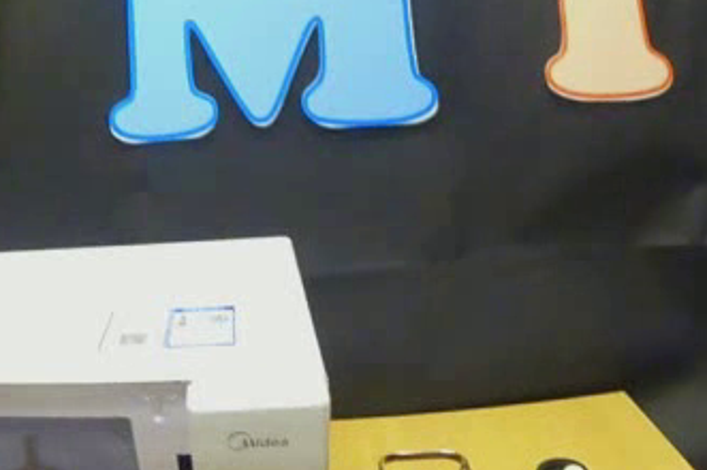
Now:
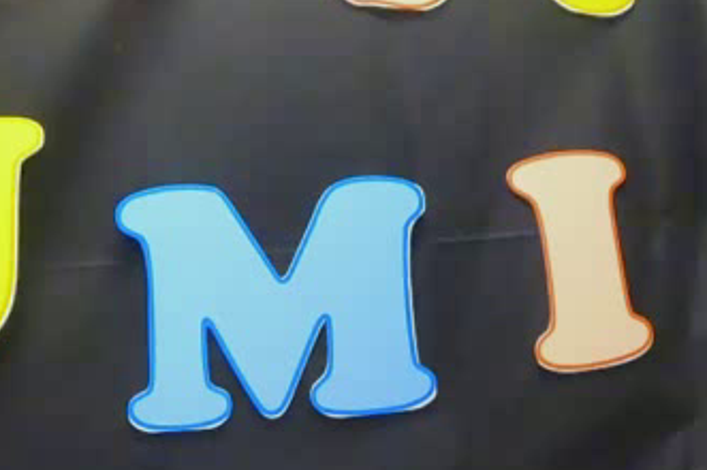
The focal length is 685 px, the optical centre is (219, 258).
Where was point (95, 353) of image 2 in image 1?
[74, 65]
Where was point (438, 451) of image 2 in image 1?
[439, 175]
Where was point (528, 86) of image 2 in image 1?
out of view
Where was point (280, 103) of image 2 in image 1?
out of view
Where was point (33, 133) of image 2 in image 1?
out of view
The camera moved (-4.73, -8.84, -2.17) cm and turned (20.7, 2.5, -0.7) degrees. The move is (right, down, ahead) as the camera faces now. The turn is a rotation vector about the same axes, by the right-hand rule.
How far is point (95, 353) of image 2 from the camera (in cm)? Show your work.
Same point in image 1: (74, 65)
Lens distortion: too large to triangulate
Estimated depth ~ 74.2 cm
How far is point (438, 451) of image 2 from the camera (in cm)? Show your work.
Same point in image 1: (439, 175)
Lens distortion: too large to triangulate
Estimated depth ~ 75.6 cm
